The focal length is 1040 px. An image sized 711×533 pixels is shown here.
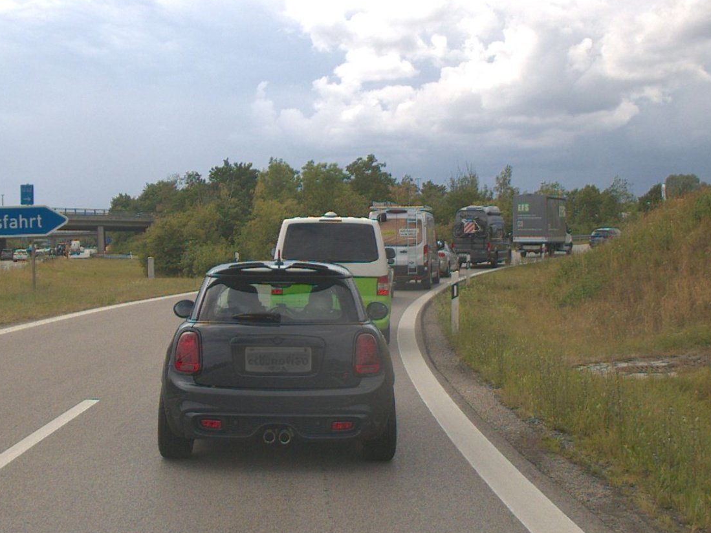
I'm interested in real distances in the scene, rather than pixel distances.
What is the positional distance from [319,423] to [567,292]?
20379mm

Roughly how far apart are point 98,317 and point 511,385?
39.9ft

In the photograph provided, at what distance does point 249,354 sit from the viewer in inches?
284

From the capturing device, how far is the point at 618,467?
772 cm

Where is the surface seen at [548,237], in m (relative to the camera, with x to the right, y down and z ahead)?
(11.54, -1.69, 64.00)

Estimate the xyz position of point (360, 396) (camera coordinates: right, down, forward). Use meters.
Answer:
(0.03, 0.85, 7.22)

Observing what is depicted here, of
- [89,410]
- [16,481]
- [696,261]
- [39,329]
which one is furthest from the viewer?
[696,261]

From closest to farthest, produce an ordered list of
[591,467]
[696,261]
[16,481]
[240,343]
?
[16,481], [240,343], [591,467], [696,261]

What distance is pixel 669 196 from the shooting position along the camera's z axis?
32.1m

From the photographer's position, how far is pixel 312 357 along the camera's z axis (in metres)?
7.34

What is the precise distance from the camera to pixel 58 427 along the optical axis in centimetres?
886

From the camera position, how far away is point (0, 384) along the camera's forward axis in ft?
37.4

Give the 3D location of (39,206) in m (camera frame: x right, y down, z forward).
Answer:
(-10.36, -1.86, 33.57)

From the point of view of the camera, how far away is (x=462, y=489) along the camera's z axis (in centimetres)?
696

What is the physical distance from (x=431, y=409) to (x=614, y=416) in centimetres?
174

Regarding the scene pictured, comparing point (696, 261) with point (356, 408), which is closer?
point (356, 408)

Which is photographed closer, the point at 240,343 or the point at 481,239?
the point at 240,343

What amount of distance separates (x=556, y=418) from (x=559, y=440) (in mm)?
601

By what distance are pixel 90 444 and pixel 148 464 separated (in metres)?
1.01

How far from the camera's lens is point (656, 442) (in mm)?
7235

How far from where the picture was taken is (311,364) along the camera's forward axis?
7343 millimetres

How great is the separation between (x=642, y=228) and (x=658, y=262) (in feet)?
21.6
